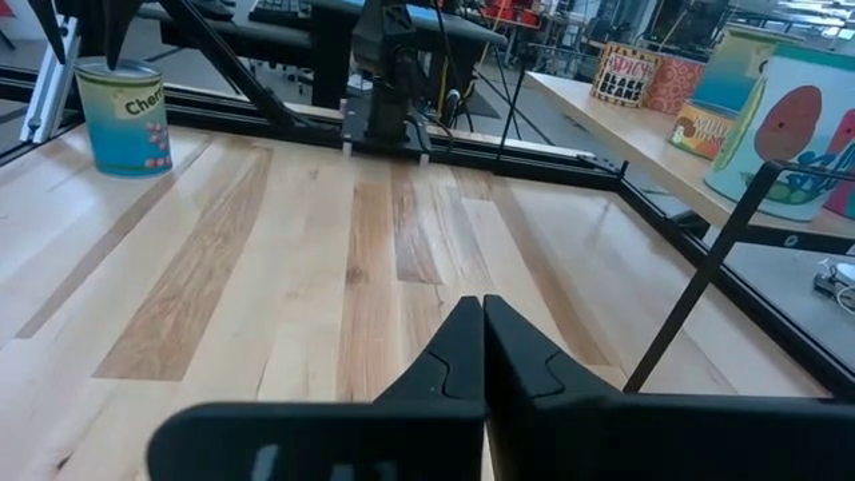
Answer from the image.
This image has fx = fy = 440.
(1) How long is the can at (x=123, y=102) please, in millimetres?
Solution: 101 mm
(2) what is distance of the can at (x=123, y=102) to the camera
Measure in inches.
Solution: 15.1 in
